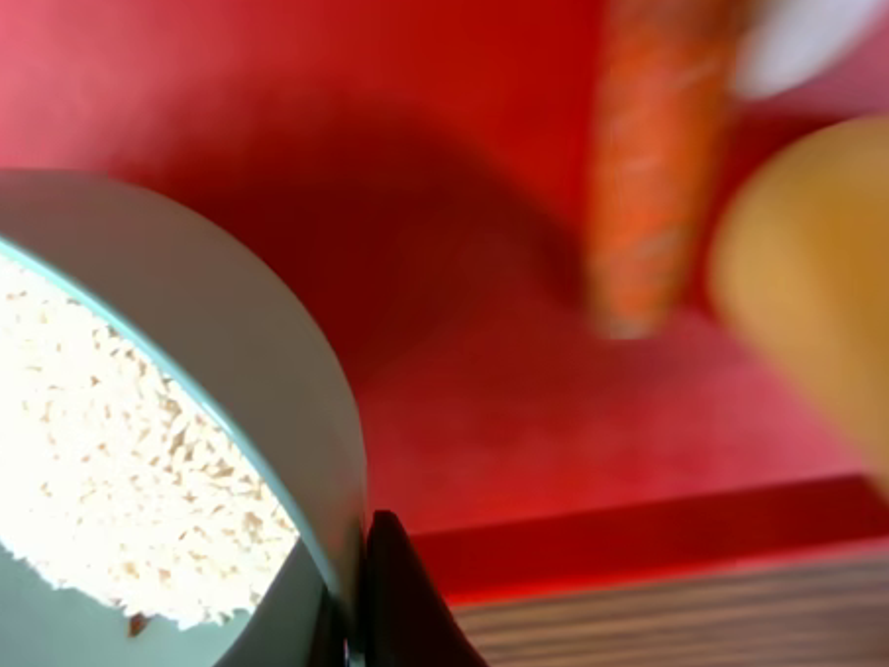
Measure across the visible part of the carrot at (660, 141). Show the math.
Physical size ≈ 2.3 cm
Endpoints: (597, 125), (714, 156)
Size in pixels = √((714 − 597)² + (156 − 125)²) = 121 px
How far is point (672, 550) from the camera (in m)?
0.171
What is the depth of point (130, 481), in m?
0.128
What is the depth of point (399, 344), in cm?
16.2
